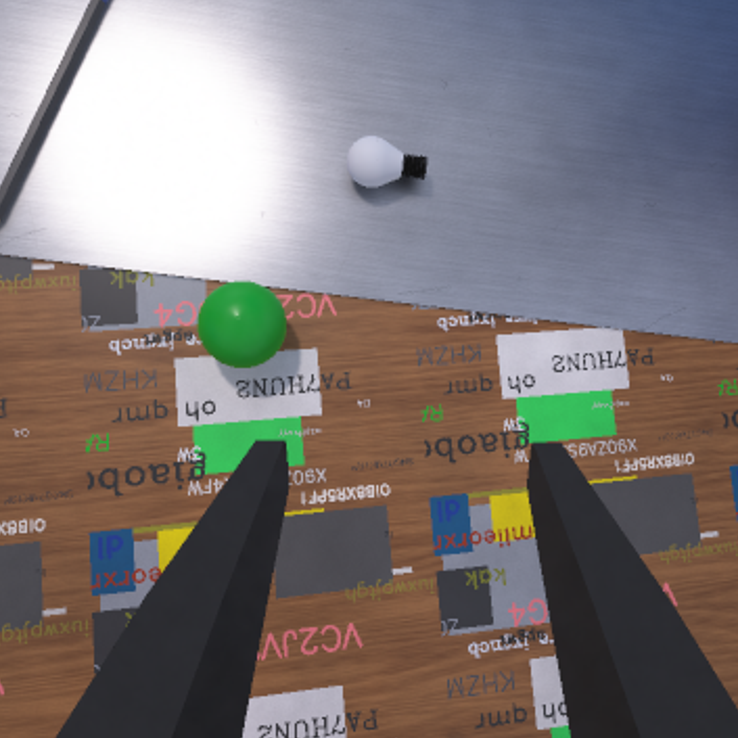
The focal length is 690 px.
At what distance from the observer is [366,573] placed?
13.07 inches

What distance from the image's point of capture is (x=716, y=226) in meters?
0.360

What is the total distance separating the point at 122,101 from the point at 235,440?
175 millimetres

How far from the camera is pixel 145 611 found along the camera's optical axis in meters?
0.078

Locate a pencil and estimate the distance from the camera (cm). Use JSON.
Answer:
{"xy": [49, 101], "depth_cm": 32.9}

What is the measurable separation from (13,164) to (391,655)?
0.952 ft

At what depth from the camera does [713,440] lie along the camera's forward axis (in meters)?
0.352

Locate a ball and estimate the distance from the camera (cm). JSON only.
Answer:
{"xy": [241, 325], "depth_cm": 29.7}

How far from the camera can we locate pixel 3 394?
32.5cm

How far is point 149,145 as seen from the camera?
0.338 m

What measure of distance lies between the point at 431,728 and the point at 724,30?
39.7 centimetres

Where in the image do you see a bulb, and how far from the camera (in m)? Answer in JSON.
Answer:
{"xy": [381, 162], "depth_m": 0.323}

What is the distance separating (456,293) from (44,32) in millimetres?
239

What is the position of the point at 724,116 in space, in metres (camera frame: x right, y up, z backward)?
(0.195, 0.139, -0.365)

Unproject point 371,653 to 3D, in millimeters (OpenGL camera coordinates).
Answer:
(2, -133, -329)

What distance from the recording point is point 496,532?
0.339 meters

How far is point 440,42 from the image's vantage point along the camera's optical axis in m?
0.355
